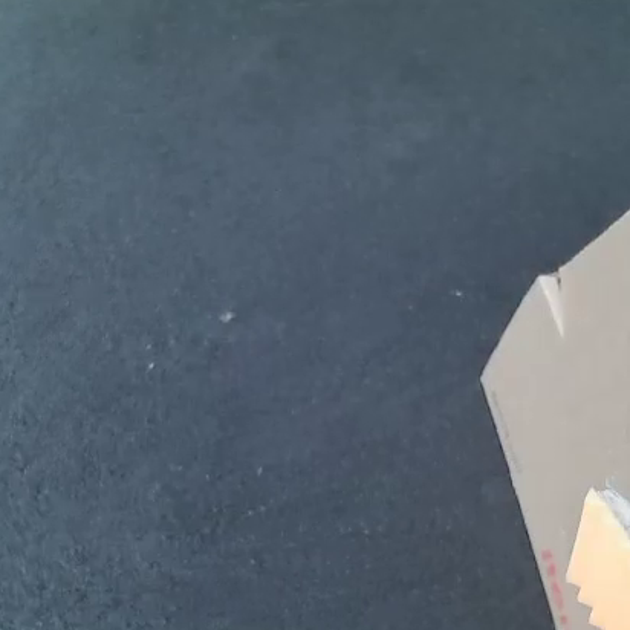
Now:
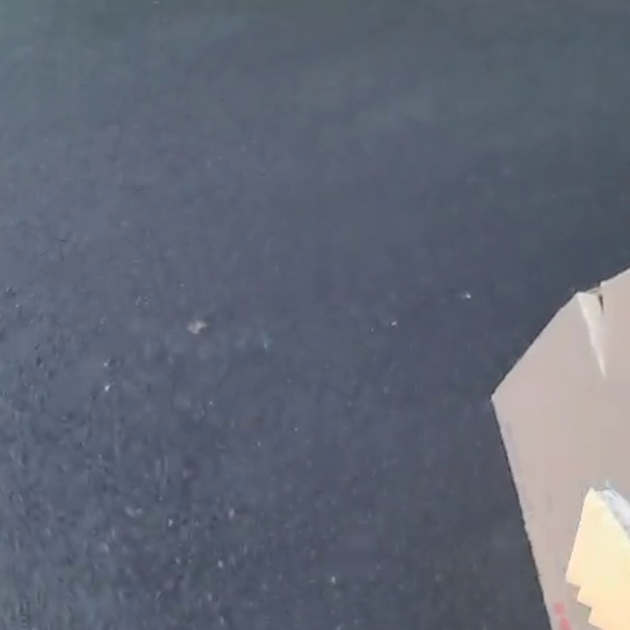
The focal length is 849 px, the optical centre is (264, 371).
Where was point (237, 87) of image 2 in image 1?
[262, 116]
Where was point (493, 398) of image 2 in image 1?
[481, 378]
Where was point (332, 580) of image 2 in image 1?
[349, 529]
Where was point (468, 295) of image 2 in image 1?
[463, 291]
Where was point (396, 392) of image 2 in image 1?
[401, 370]
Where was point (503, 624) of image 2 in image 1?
[498, 569]
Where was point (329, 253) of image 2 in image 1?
[342, 254]
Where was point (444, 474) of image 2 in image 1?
[443, 439]
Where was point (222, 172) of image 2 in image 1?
[250, 186]
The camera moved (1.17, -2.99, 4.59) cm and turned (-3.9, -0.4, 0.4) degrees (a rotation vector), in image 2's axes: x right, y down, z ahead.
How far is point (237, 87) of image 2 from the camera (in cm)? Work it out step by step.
Match in image 1: (262, 116)
Lens distortion: too large to triangulate
Depth by eye ≈ 32.2 cm
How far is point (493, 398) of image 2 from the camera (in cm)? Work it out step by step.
Match in image 1: (481, 378)
Lens distortion: too large to triangulate
Depth by eye ≈ 28.1 cm
